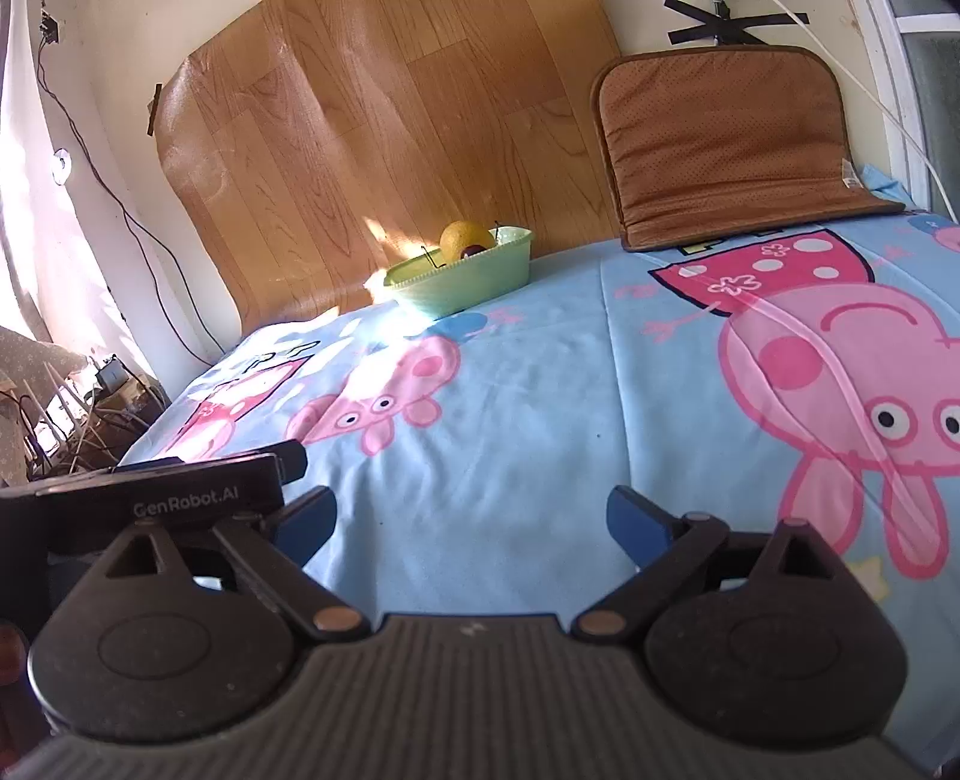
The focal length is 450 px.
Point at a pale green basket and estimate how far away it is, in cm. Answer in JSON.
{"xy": [431, 291], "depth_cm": 45.6}
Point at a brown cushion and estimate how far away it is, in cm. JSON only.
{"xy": [718, 141], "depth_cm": 45.3}
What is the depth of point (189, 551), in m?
0.072
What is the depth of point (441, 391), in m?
0.328
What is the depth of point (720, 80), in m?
0.404
